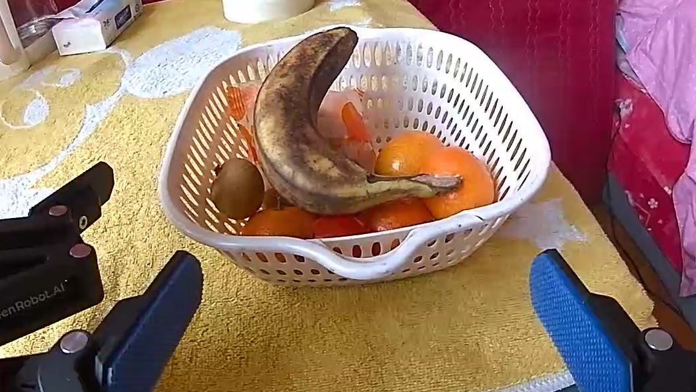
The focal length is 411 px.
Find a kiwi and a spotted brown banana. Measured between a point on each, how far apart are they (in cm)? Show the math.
Kiwi: pixel (238, 188), depth ≈ 18.1 cm
Spotted brown banana: pixel (304, 130), depth ≈ 17.9 cm
Gap in the image plane ≈ 4.1 cm
Depth gap = 18.1 - 17.9 = 0.2 cm
Straight-line distance = sqrt(gap in the image plane^2 + depth gap^2) = sqrt(4.1^2 + 0.2^2) = 4.1 cm
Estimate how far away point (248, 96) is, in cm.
23.6
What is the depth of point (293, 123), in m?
0.18
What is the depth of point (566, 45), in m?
0.96
